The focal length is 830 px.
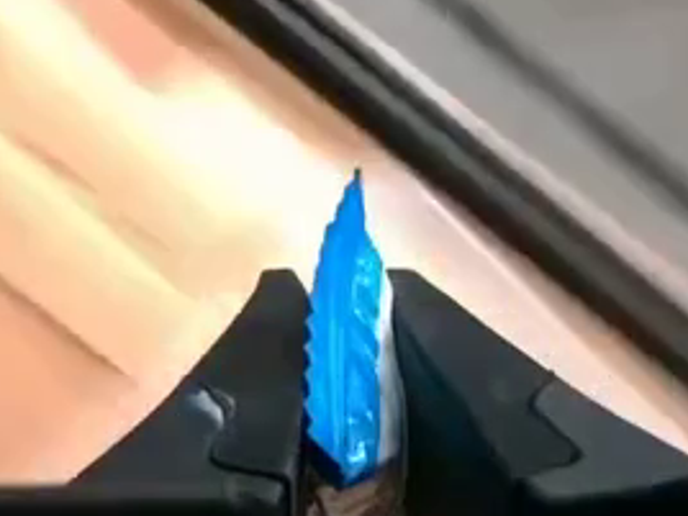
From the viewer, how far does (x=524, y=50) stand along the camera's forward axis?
168.6 centimetres

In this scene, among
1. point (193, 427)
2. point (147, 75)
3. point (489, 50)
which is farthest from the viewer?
point (489, 50)

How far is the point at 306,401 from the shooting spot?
8.0cm

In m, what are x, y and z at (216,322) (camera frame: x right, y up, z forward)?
(-0.040, -0.019, 0.259)

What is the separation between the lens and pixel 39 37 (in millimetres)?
272

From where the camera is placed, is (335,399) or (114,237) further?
(114,237)

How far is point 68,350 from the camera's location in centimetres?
23.8

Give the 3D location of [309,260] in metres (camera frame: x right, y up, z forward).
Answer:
(-0.012, 0.000, 0.280)

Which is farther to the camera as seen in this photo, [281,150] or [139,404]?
[281,150]

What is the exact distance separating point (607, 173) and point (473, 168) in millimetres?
1407

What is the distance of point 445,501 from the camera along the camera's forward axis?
79mm

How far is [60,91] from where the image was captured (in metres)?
0.268

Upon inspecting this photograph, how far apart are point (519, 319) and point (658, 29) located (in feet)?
5.845

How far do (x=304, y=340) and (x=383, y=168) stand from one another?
8.88 inches

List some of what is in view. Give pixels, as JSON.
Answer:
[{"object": "small blue-wrapped candy", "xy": [345, 232]}]

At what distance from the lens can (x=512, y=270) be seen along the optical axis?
12.19 inches

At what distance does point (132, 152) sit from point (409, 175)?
10.2 cm

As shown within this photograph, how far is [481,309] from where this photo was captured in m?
0.298
